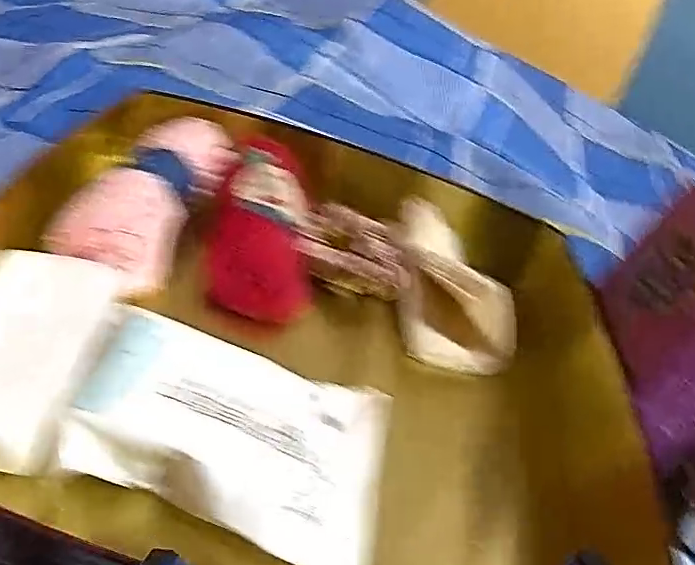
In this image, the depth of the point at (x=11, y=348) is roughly 195mm.
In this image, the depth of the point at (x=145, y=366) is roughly 195mm.
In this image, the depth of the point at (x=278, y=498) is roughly 180mm.
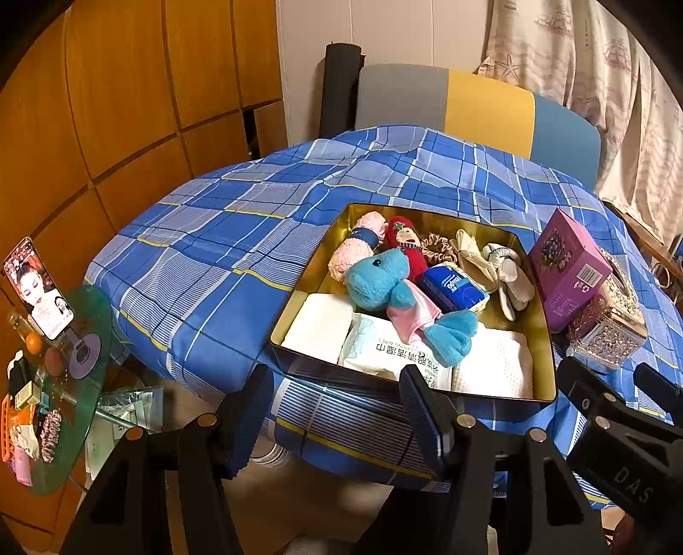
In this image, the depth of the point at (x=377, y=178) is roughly 566mm.
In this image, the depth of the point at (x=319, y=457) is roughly 228mm.
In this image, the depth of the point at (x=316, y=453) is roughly 229mm.
